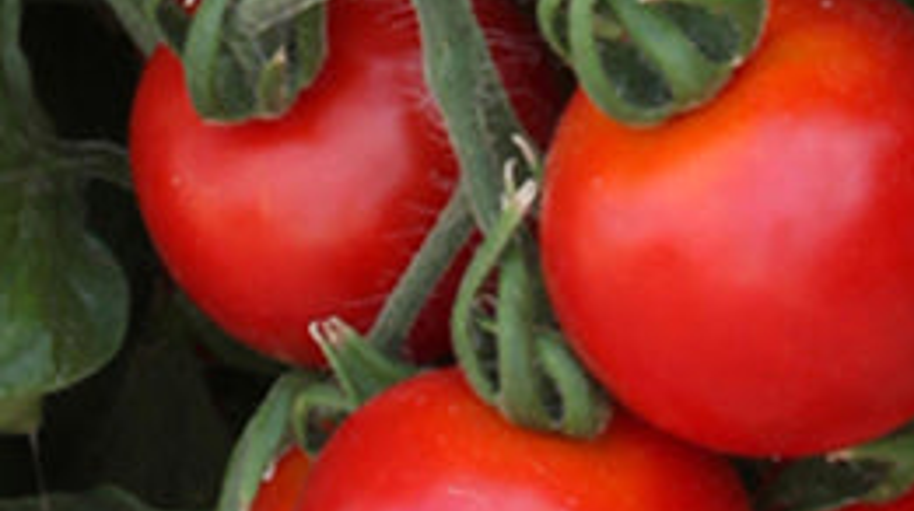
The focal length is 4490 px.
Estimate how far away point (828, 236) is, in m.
0.291
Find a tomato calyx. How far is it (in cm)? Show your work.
Position in the image: (520, 330)
Opposite edges: (509, 173), (548, 428)
Apparent span = sqrt((548 - 509)^2 + (428 - 173)^2) = 258 px
Real span ≈ 1.7 cm
Distance = focal length * real span / apparent span = 4490 * 1.7 / 258 = 29.6 cm
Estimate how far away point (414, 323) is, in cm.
32.5
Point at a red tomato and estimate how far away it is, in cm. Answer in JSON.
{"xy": [789, 232], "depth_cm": 29.1}
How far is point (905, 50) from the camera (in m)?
0.296
